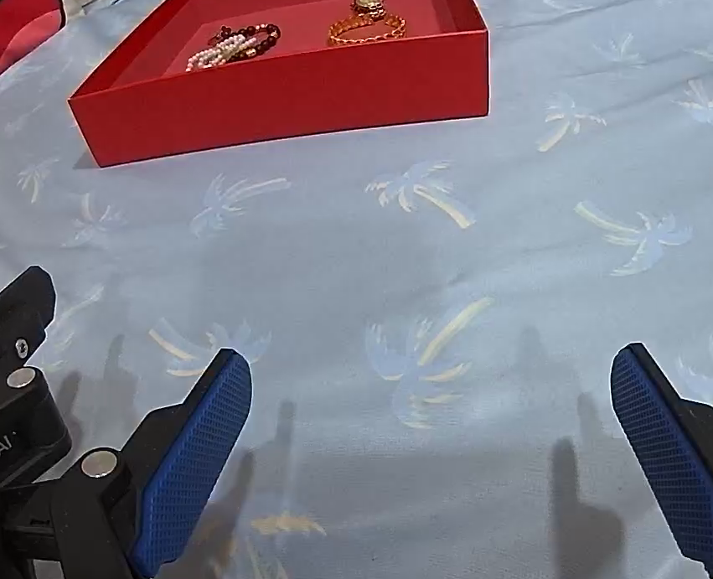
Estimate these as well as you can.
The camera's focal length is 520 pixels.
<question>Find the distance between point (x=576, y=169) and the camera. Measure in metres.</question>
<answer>0.218 metres</answer>
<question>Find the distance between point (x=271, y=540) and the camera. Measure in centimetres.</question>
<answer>13.5 centimetres</answer>
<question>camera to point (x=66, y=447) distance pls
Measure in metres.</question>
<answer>0.098 metres</answer>
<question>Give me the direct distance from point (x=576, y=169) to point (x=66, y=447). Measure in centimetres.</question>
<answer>22.3 centimetres</answer>
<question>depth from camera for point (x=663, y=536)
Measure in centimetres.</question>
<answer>11.2 centimetres</answer>
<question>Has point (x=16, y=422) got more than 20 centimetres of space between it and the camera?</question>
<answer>no</answer>
